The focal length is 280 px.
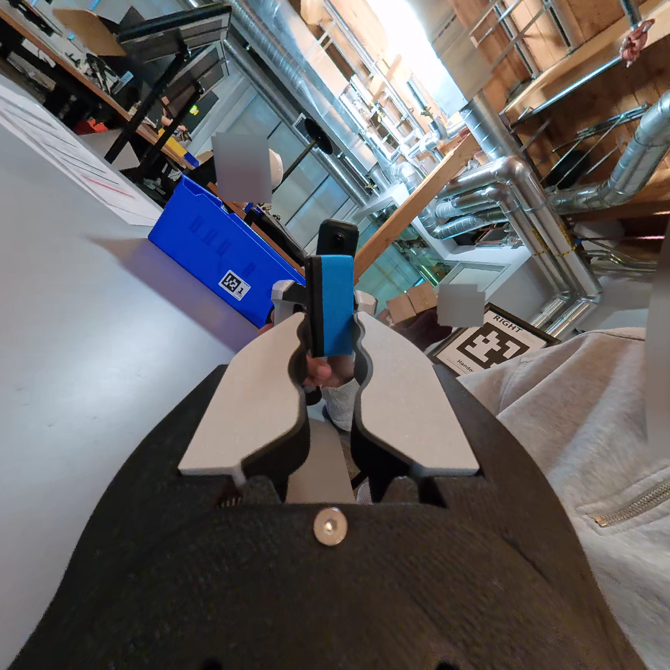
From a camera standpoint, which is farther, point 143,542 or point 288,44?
point 288,44

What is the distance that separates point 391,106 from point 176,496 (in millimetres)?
5332

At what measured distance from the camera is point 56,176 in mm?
336

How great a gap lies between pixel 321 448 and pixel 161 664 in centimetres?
28.0

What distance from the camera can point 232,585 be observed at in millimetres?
43

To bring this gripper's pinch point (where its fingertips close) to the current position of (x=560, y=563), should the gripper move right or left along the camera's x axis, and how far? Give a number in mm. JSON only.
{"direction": "right", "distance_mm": 41}

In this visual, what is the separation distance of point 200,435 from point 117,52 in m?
2.936

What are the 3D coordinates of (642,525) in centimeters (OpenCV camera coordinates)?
(23.1, 14.3, 21.1)

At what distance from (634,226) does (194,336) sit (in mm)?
3808

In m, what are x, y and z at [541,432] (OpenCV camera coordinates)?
(0.221, 0.104, 0.300)

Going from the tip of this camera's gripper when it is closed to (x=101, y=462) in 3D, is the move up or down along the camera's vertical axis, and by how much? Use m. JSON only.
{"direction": "down", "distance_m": 0.069}

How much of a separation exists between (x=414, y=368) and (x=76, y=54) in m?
3.185

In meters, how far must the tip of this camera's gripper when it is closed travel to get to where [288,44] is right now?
5.455

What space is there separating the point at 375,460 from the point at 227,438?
37 mm

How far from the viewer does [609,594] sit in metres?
0.190

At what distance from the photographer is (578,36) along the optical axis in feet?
6.879

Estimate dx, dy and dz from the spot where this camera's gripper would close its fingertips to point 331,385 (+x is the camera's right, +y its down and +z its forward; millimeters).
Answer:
(-3, 68, 182)

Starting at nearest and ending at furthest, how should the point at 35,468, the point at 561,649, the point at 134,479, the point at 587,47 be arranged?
the point at 561,649
the point at 134,479
the point at 35,468
the point at 587,47

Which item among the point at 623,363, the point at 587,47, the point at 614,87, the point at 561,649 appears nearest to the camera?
the point at 561,649

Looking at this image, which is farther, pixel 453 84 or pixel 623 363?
pixel 453 84

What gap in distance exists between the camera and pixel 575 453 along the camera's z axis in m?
0.268

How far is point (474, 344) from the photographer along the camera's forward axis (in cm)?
92.9

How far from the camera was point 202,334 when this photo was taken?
0.304m

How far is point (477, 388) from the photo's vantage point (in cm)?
41.4

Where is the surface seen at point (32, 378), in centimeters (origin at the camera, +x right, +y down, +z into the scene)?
(-14.8, 2.1, 13.8)

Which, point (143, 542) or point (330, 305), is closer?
point (143, 542)

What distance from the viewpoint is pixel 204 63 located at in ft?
3.534
